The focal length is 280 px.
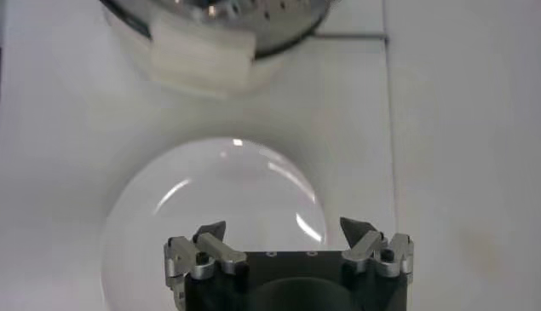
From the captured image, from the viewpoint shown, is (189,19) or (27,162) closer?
(189,19)

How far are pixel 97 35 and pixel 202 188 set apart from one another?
10.18 inches

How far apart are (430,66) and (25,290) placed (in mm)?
737

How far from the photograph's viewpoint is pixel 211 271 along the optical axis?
14.8 centimetres

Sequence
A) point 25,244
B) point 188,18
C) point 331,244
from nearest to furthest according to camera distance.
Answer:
1. point 188,18
2. point 25,244
3. point 331,244

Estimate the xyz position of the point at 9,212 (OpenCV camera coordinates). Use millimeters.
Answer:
(-317, 69, 338)

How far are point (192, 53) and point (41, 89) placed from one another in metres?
0.272

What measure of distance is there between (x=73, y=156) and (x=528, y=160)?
0.865m

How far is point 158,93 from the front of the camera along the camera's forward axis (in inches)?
16.03

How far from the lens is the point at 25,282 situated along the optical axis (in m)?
0.334

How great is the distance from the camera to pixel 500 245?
1.835ft

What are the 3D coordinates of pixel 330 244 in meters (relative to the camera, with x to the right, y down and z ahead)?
(0.098, 0.146, 0.455)

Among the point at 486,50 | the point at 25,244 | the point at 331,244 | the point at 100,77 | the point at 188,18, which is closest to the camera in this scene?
the point at 188,18

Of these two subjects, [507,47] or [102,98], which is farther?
[507,47]

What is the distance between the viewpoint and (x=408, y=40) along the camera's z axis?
1.801ft

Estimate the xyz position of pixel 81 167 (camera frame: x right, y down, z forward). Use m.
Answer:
(-0.249, 0.016, 0.367)

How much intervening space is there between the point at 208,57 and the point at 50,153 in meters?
0.275

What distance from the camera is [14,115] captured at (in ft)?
1.159

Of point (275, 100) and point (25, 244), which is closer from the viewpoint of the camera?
point (25, 244)

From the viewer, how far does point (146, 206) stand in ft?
1.223

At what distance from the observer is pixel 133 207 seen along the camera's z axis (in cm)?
36.4

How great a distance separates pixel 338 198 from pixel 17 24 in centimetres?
51.7

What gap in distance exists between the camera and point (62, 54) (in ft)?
1.237
